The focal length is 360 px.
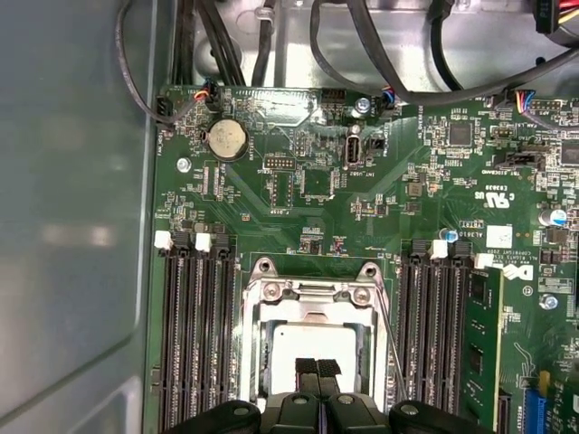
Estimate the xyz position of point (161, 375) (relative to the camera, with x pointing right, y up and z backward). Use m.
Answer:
(-0.069, -0.083, -0.191)

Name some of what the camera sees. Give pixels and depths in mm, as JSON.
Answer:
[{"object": "cpu cover", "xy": [312, 295], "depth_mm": 184}]

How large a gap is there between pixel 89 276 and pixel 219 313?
6.9cm

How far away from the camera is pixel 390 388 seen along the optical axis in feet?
0.612

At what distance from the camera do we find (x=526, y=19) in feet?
0.660

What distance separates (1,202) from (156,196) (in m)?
0.095

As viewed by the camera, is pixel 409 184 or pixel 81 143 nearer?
pixel 81 143

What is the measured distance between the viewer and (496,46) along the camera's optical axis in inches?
7.92

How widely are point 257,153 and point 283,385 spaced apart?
0.122 meters

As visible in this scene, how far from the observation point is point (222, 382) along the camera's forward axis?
0.623ft

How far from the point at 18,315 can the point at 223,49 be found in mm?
165

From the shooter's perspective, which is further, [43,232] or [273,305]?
[273,305]

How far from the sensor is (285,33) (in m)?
0.207

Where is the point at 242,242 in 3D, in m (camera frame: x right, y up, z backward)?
(-0.025, -0.011, -0.192)

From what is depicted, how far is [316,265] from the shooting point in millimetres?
190

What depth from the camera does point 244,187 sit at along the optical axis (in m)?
0.192

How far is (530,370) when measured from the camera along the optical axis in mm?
185

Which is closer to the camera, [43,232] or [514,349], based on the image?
[43,232]
